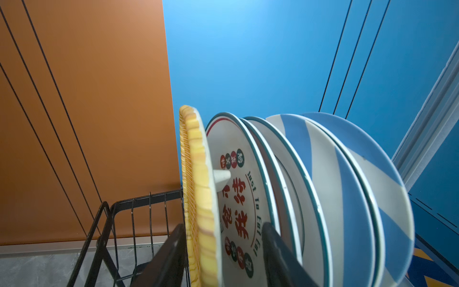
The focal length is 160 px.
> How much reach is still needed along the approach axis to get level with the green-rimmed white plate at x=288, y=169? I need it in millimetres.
35
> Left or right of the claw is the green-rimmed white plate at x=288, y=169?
right
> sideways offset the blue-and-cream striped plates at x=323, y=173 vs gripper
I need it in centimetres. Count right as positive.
+8.8
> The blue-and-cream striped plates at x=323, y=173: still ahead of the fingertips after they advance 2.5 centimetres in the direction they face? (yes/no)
yes
